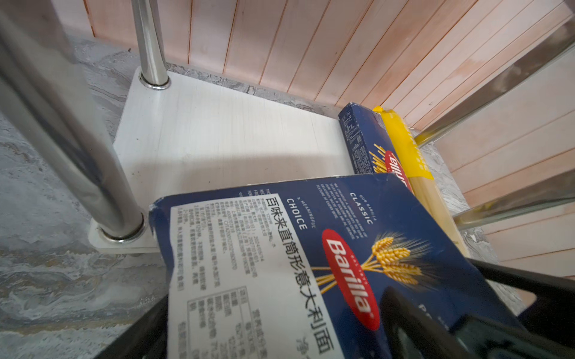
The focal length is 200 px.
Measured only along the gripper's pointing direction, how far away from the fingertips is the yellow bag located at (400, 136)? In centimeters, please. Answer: 28.3 cm ahead.
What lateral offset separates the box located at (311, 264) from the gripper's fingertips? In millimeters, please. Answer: 14 mm to the right, more or less.
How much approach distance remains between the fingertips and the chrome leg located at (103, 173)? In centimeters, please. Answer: The chrome leg located at (103, 173): 1.8 cm.
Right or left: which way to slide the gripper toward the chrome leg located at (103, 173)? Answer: Looks like left.
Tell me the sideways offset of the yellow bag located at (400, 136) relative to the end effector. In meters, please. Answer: 0.205 m to the right or so.
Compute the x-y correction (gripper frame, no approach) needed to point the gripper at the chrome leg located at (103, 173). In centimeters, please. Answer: It's 7.8 cm to the left and 5.2 cm up.
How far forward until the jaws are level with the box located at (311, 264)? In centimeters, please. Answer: Still 1.1 cm.
